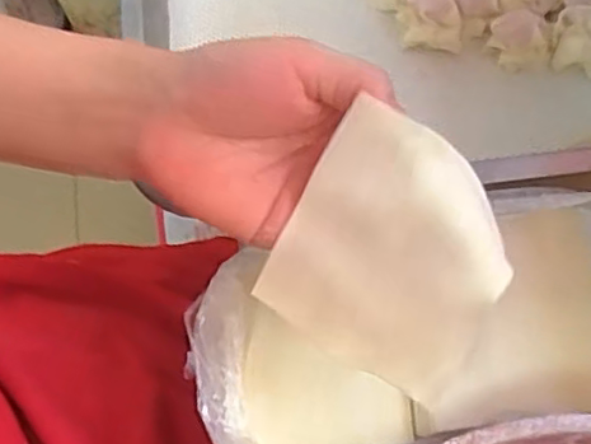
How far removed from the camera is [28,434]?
0.414 meters

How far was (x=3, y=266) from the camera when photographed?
471mm

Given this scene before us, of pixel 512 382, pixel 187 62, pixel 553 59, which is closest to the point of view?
pixel 187 62

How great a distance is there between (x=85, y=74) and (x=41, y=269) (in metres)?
0.201

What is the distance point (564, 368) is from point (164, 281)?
0.838 feet

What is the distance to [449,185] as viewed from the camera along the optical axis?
28.1 centimetres

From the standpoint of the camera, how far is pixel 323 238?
0.978ft

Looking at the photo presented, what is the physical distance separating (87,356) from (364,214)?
0.748 feet

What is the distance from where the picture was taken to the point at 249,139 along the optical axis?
309mm

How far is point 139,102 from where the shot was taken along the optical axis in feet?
1.000

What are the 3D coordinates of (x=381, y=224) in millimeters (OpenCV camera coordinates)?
(33, 1, 288)

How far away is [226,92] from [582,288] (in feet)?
0.600

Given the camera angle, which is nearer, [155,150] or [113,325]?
[155,150]

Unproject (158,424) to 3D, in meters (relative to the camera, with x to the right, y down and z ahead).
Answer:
(-0.083, 0.122, 0.462)

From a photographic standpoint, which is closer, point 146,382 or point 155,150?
point 155,150

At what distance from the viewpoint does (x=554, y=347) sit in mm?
342

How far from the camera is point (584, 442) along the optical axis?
0.278 m

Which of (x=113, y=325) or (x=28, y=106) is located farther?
(x=113, y=325)

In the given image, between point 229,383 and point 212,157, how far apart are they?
0.393ft

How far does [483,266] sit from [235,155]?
0.350ft

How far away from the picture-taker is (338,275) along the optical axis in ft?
0.967

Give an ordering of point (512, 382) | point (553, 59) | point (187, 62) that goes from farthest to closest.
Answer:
1. point (553, 59)
2. point (512, 382)
3. point (187, 62)

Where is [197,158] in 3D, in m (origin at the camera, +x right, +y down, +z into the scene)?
(-0.038, -0.025, 0.302)
